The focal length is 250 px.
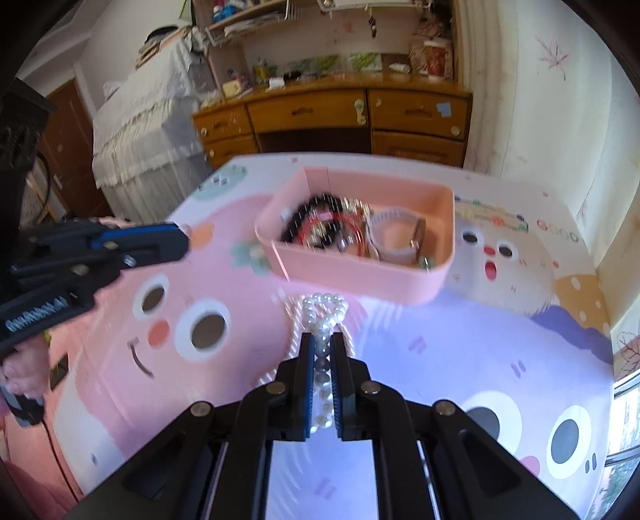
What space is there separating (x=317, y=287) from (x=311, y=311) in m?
0.081

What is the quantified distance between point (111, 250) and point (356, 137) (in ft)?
2.860

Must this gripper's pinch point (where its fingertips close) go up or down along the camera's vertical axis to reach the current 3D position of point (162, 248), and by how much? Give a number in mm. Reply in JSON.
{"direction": "up", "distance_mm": 52}

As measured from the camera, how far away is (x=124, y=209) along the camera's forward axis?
58.51 inches

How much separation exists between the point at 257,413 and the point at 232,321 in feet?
0.533

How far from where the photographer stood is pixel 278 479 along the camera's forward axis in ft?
0.410

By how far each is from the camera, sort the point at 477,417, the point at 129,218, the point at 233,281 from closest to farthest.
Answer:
the point at 477,417 → the point at 233,281 → the point at 129,218

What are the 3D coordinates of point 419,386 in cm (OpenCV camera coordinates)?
(7.0, 7.9, 15.3)

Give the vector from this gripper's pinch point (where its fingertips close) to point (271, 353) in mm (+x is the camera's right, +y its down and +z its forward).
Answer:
(-42, 27, 60)

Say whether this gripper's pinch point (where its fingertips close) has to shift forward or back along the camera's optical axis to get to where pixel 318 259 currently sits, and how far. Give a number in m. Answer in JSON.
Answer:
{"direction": "forward", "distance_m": 0.060}

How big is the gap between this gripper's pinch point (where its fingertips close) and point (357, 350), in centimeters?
6.0

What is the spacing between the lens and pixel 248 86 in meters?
1.004

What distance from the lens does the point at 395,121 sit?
668mm

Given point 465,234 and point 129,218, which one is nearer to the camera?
point 465,234

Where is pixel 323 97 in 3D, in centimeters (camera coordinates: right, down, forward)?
(0.9, -61.2, 68.0)

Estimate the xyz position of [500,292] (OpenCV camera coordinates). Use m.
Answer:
(0.167, 0.015, 0.183)

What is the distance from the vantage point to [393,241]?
0.785 ft

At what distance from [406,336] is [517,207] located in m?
0.258

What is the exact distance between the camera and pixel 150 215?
140.4cm

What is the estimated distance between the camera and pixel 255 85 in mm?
1034

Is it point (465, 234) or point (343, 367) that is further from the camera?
point (465, 234)

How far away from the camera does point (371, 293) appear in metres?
0.198

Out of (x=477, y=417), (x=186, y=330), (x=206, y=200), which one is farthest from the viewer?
(x=206, y=200)

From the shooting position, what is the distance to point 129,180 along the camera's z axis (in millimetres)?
1185

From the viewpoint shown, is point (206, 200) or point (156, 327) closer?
point (156, 327)

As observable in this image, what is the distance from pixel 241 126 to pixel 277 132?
17.5cm

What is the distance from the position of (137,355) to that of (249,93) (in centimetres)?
106.1
